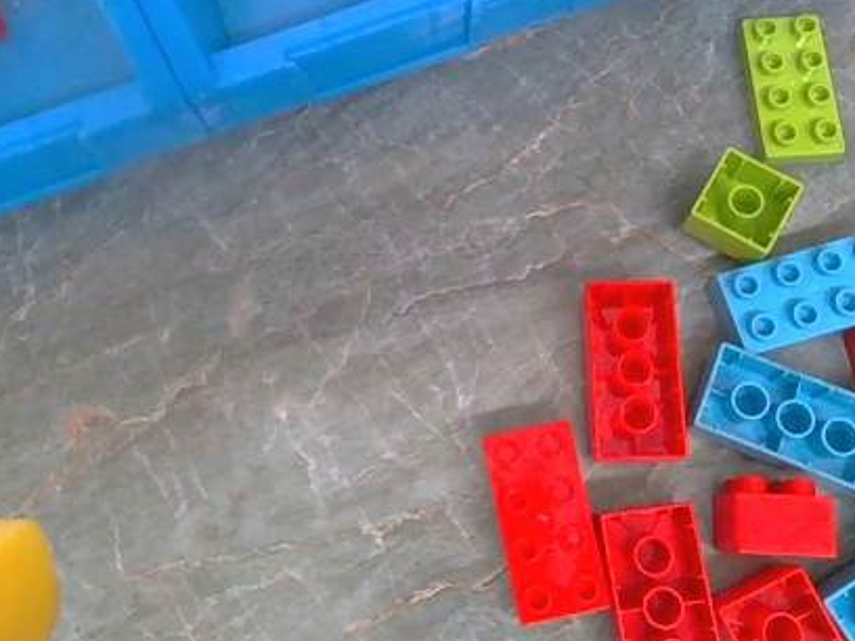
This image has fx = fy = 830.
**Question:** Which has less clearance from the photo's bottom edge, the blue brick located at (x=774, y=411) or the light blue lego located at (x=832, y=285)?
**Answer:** The blue brick.

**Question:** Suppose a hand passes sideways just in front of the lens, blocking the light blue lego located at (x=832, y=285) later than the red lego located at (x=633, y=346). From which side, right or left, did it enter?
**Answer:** Left.

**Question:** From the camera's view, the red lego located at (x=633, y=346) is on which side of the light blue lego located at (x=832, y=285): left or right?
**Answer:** Left.

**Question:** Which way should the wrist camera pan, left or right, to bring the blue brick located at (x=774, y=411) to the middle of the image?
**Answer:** Right.

